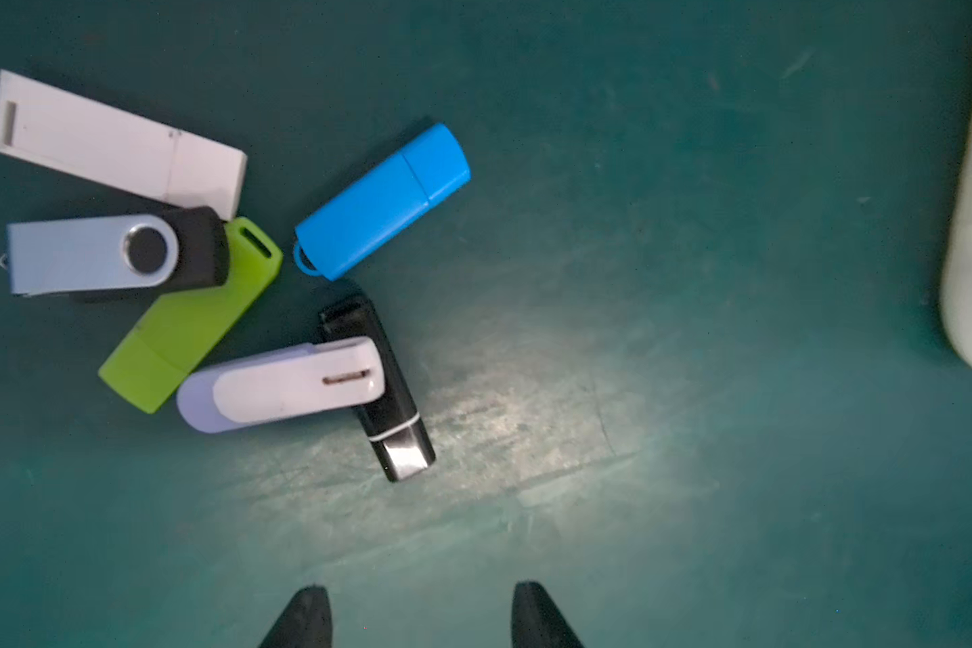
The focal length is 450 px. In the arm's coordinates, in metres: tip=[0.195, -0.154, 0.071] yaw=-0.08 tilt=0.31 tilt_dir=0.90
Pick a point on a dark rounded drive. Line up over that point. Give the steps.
Dark rounded drive: pixel (145, 244)
Spot straight below the gripper: (397, 451)
Offset right in the image ≈ -0.063 m
Offset up in the image ≈ 0.062 m
Image right, in the arm's axes = (cos(yaw), sin(yaw)) = (cos(-0.08), sin(-0.08)) = (0.997, -0.080)
Image up, in the arm's axes = (-sin(yaw), cos(yaw)) = (0.080, 0.997)
Move = offset right * image right + offset up * image up = -0.063 * (0.997, -0.080) + 0.062 * (0.080, 0.997) = (-0.058, 0.067) m
Goal = tip + move = (0.195, -0.154) + (-0.058, 0.067) = (0.137, -0.087) m
Length of the move = sqrt((-0.058)^2 + 0.067^2) = 0.089 m
Already lined up (within 0.02 m)? 0.089 >= 0.02, so no
